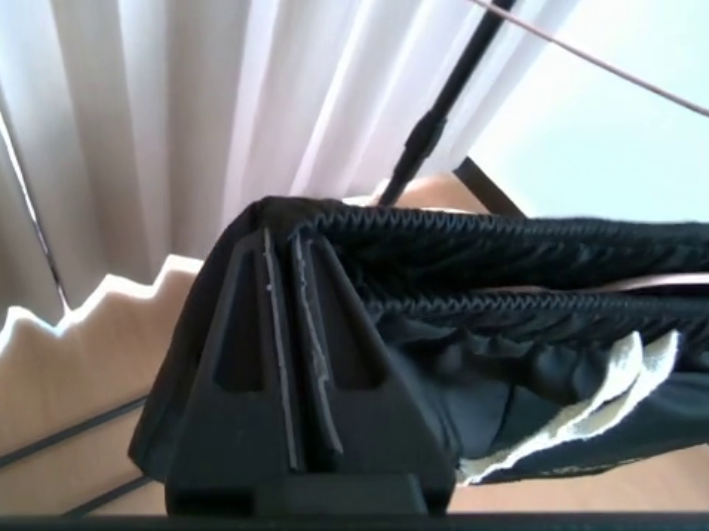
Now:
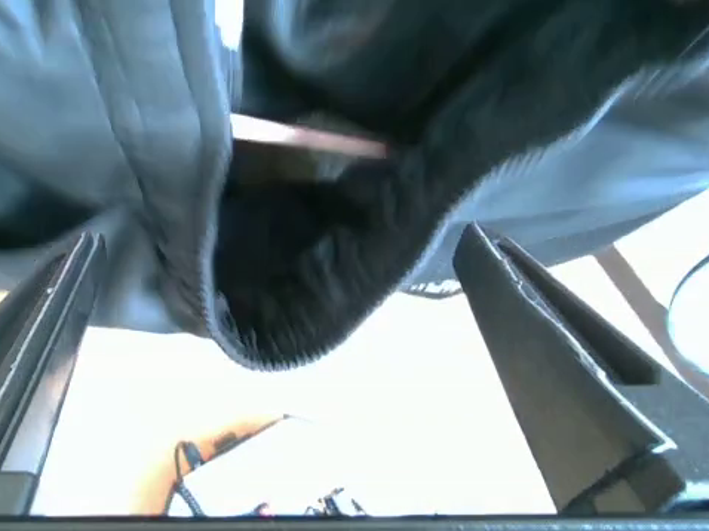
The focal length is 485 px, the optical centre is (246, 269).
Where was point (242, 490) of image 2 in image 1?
out of view
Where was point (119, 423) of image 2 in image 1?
out of view
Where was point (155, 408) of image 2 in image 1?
out of view
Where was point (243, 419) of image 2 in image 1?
out of view
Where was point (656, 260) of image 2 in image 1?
out of view
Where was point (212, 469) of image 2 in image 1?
out of view
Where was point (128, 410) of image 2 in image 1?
out of view
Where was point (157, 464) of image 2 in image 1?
out of view
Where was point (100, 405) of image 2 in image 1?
out of view
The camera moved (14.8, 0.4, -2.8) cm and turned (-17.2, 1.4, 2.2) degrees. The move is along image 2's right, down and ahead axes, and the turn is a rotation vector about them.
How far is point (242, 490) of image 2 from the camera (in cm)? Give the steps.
Match in image 1: out of view, so can't triangulate
Depth ≈ 89.1 cm
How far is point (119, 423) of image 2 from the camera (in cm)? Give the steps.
Match in image 1: out of view, so can't triangulate
Depth ≈ 114.6 cm
